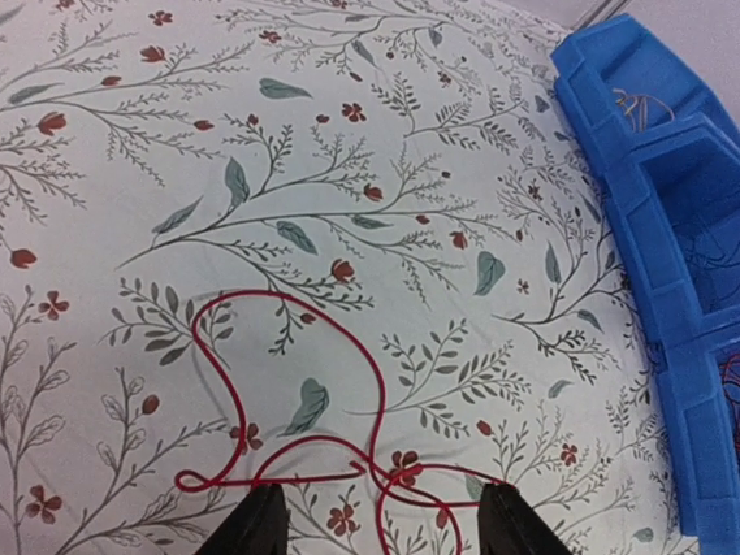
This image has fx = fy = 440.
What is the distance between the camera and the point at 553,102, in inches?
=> Around 15.4 inches
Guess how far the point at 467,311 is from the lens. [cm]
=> Around 22.8 centimeters
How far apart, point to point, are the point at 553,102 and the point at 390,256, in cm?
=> Around 29.2 centimeters
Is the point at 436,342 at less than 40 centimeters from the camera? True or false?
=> True
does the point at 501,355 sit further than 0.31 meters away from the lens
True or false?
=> False
